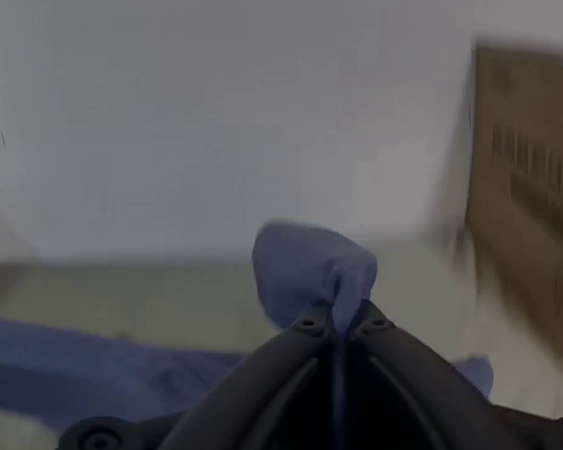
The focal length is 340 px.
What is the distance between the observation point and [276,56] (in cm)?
64.0

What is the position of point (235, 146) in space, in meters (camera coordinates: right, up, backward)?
(-0.106, 0.172, -0.750)

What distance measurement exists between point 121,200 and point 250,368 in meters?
0.86

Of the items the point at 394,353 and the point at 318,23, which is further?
the point at 318,23

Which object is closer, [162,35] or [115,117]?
[162,35]

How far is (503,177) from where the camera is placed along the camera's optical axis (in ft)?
1.95

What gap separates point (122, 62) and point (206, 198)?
1.223 feet

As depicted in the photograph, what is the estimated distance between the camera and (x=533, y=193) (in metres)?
0.49

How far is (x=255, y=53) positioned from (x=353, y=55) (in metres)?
0.20

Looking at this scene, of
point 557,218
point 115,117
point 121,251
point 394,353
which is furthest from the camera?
point 121,251

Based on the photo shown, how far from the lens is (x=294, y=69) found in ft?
2.15

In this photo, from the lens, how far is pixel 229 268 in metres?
0.78

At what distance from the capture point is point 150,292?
0.73 meters

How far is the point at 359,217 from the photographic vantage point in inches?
32.88

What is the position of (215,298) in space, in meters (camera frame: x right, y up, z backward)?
(-0.135, -0.151, -0.696)

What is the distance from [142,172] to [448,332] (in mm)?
738

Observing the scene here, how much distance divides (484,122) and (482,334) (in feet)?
1.49

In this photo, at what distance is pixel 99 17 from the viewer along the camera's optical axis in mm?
602

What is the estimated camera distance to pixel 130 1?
58.5 cm

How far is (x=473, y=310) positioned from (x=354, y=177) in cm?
39.9

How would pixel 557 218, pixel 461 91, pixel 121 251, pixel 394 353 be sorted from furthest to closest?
1. pixel 121 251
2. pixel 461 91
3. pixel 557 218
4. pixel 394 353

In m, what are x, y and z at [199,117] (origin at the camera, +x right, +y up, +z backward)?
(-0.185, 0.228, -0.718)

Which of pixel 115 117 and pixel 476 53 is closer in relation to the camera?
pixel 476 53
